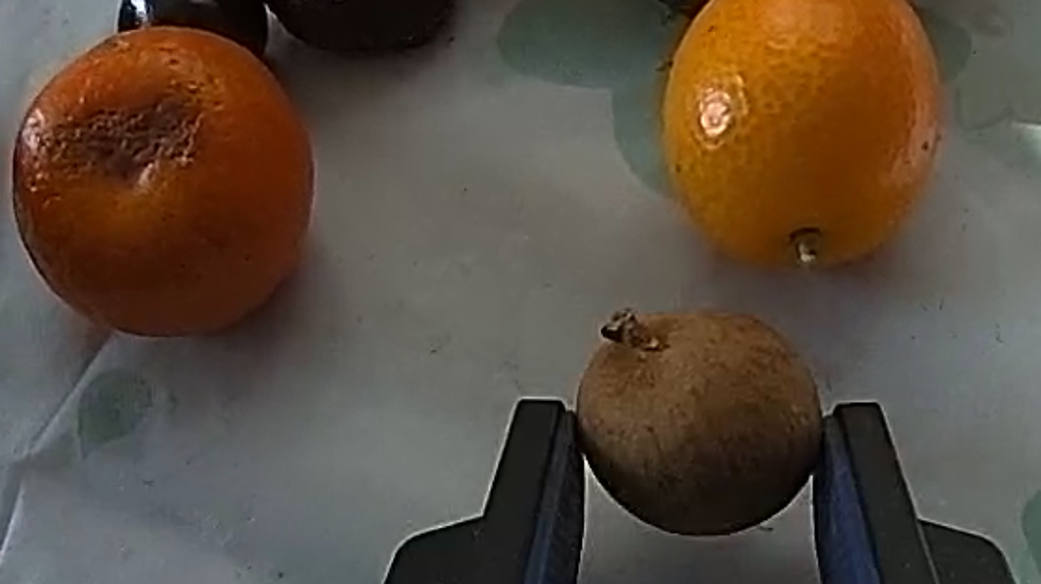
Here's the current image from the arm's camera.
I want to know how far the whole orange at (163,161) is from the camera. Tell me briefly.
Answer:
The camera sees the whole orange at (163,161) at a depth of 13.0 cm.
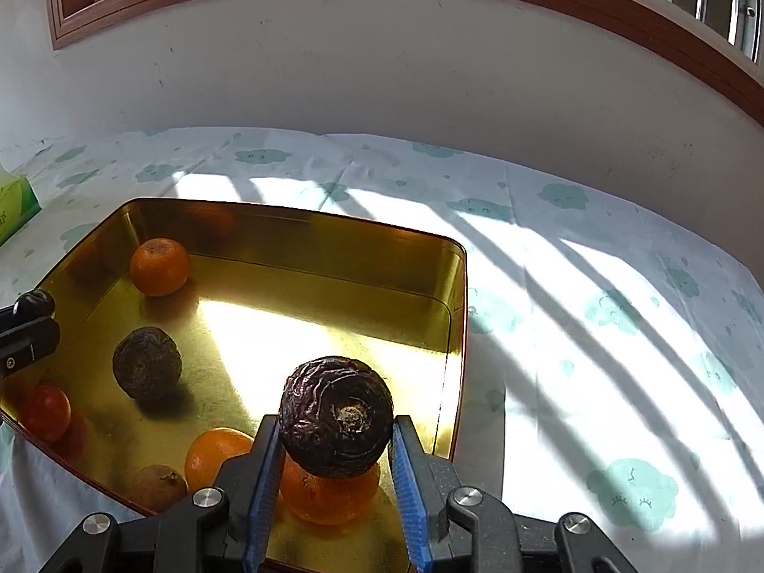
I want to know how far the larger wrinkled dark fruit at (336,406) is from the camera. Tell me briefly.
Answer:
The camera sees the larger wrinkled dark fruit at (336,406) at a depth of 10.8 cm.
